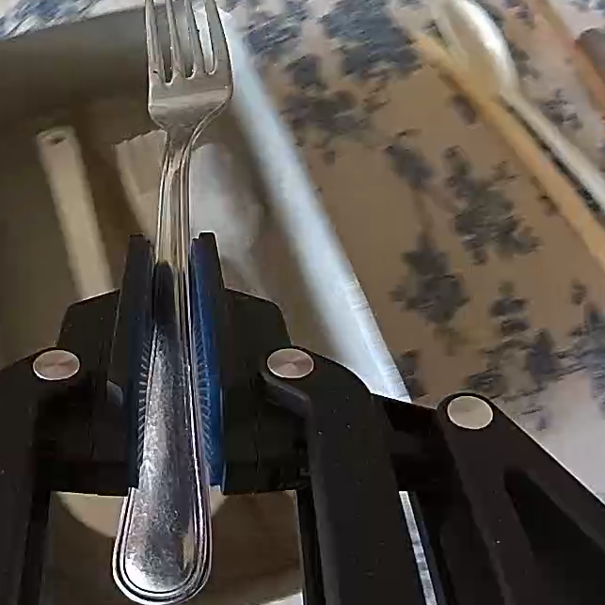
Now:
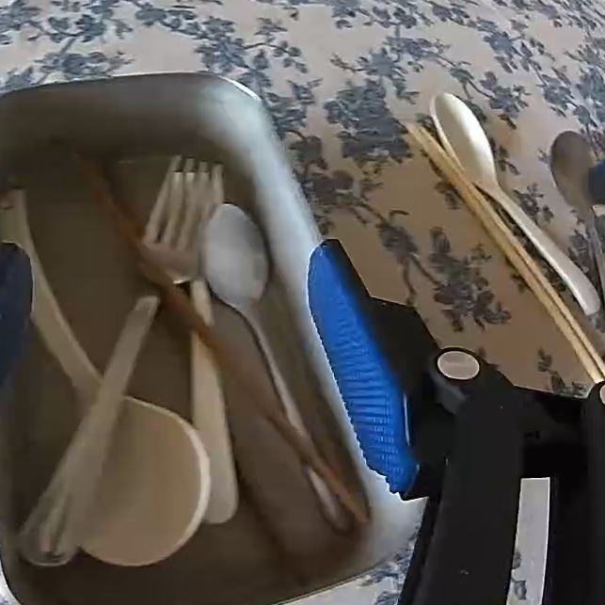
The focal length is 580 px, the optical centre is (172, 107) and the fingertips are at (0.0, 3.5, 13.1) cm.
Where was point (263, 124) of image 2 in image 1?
[239, 51]
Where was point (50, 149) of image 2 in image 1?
[24, 101]
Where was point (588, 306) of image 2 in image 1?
out of view
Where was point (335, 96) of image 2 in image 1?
[331, 8]
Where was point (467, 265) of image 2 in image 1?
[488, 188]
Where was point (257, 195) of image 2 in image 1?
[244, 133]
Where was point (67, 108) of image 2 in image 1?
[30, 59]
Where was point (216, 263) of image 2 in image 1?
[204, 210]
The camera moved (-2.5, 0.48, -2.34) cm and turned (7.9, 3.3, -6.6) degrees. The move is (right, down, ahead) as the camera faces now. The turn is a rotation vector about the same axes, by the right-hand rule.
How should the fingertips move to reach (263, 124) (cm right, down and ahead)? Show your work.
Same point in image 1: (239, 51)
Lens distortion: small
Without the rotation = (239, 51) rotated by (-7.9, -3.3, 6.6) degrees = (207, 137)
Parallax in x = 207 − 263 = -56 px
Pixels from centre = 207 − 172 = 35 px
Depth = (focal length × move right − pixels from centre × move ahead) ÷ parallax = (580 × (-2.5) − 35 × (-2.34)) ÷ (-56) = (-1450 − (-81.9)) ÷ (-56) = -1368.1 ÷ (-56) = 24.4 cm
Right of the camera = (x − centre x) × depth ÷ focal length = (263 − 172) × 24.4 ÷ 580 = 3.8 cm
Down from the camera = (y − centre y) × depth ÷ focal length = (124 − 107) × 24.4 ÷ 580 = 0.7 cm
Offset = (right, down, depth) − fingertips = (3.8, 0.7, 24.4) − (0.0, 3.5, 13.1) = (3.8, -2.8, 11.3) cm
Is that point where the fingertips would close? no
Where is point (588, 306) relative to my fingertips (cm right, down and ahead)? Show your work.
Same point in image 1: out of view, so can't triangulate
Depth by eye ≈ 22.8 cm
Right of the camera ≈ 21.4 cm
Down from the camera ≈ 10.2 cm
Offset = (right, down, depth) − fingertips = (21.4, 10.2, 22.8) − (0.0, 3.5, 13.1) = (21.4, 6.7, 9.7) cm
Is that point where the fingertips would close? no
